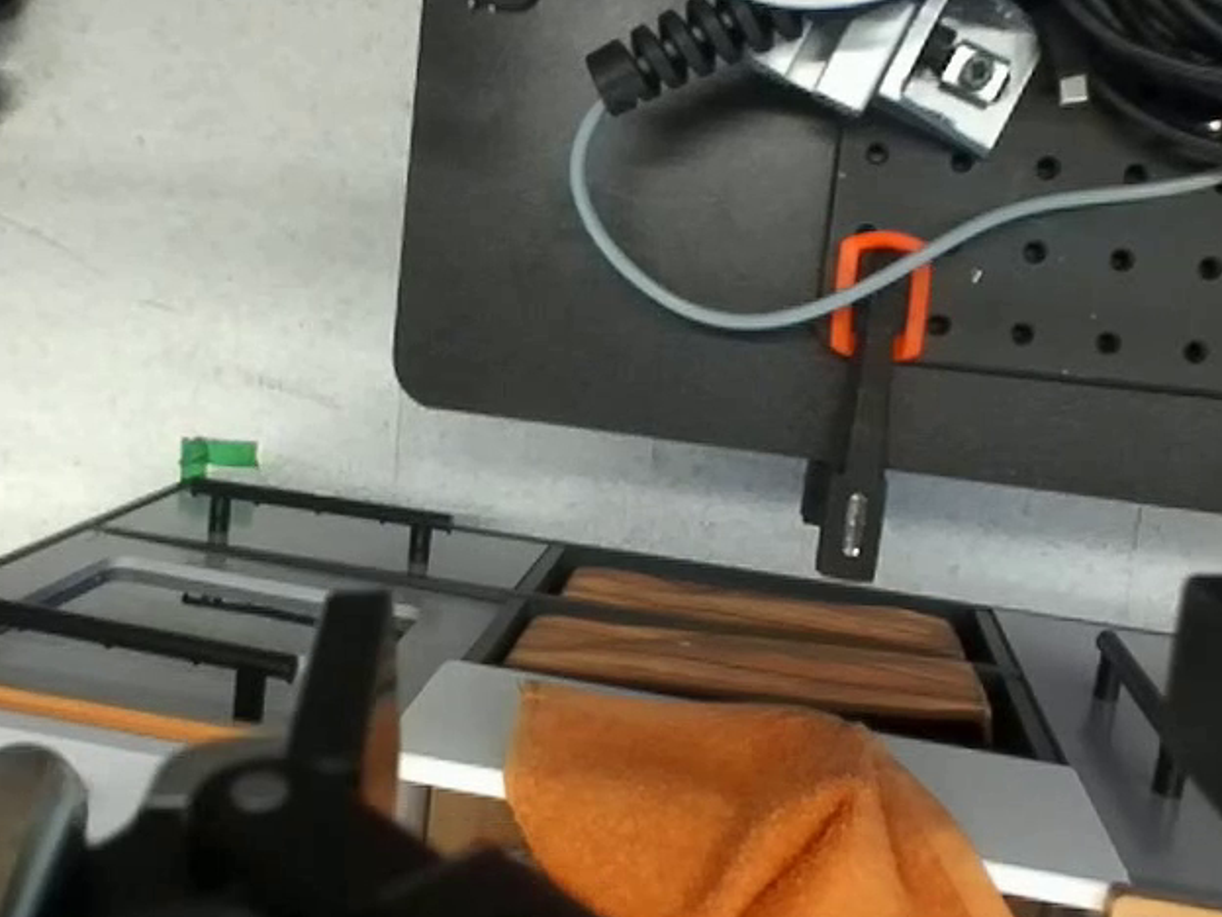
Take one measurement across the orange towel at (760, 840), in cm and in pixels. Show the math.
Actual size ≈ 22.4 cm
Edge pixels: (511, 816), (983, 863)
Apparent size = √((983 - 511)² + (863 - 816)²) = 474 px
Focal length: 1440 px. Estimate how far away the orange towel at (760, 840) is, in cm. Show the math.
Depth = focal length × actual size / apparent size = 1440 × 22.4 / 474 = 68.1 cm
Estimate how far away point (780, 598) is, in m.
1.147
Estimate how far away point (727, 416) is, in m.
0.496
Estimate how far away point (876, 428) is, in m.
0.475
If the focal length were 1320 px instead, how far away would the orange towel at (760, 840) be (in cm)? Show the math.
Depth = focal length × actual size / apparent size = 1320 × 22.4 / 474 = 62.4 cm
